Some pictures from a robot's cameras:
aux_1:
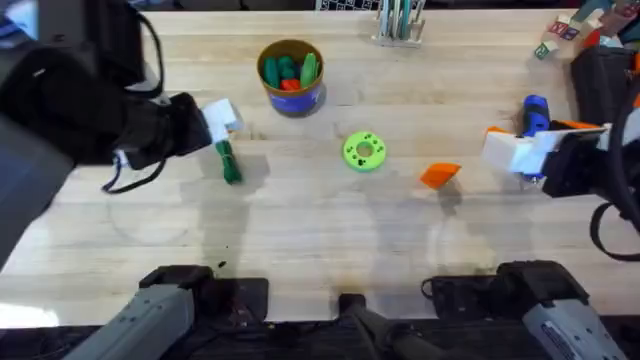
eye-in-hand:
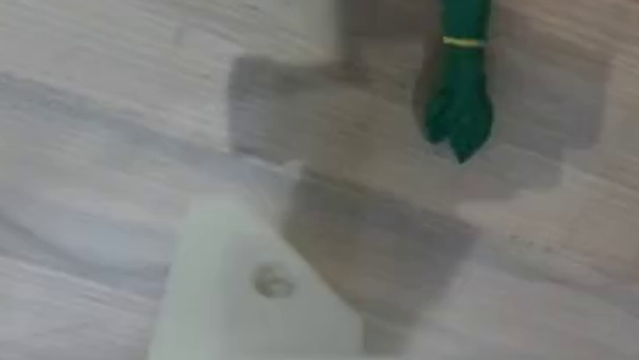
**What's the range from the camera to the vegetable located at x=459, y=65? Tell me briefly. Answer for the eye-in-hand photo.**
295 millimeters or so.

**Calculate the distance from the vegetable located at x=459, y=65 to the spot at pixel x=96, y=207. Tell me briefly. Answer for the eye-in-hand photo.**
About 186 millimeters.

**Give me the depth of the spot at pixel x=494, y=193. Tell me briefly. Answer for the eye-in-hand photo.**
I'd say 318 millimeters.

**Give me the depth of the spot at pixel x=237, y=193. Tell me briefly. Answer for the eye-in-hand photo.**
That's 313 millimeters.

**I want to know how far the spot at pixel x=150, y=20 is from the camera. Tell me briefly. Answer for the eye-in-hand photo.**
Approximately 291 millimeters.

